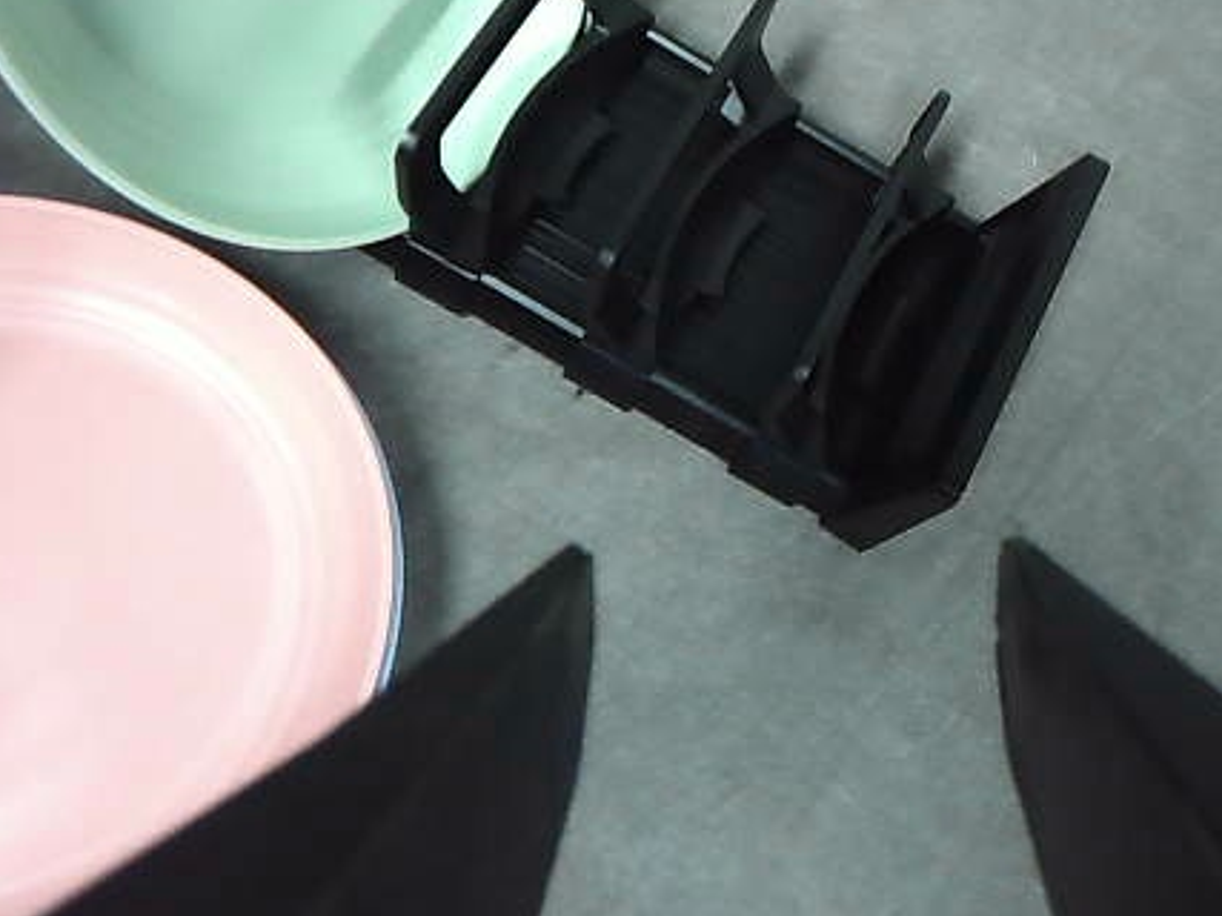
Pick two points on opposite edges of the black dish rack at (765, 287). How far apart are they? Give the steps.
Actual span ≈ 17.1 cm
Edge pixels: (457, 64), (1015, 374)
Span in pixels = √((1015 − 457)² + (374 − 64)²) = 638 px
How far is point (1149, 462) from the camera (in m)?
0.441
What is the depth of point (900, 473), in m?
0.355
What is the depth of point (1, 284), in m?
0.341
